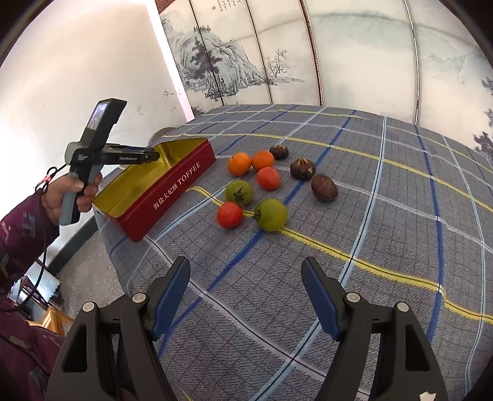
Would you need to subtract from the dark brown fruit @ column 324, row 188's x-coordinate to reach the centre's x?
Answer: Yes
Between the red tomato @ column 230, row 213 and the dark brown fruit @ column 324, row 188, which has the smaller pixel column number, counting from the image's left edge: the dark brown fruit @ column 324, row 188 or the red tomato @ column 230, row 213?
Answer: The red tomato
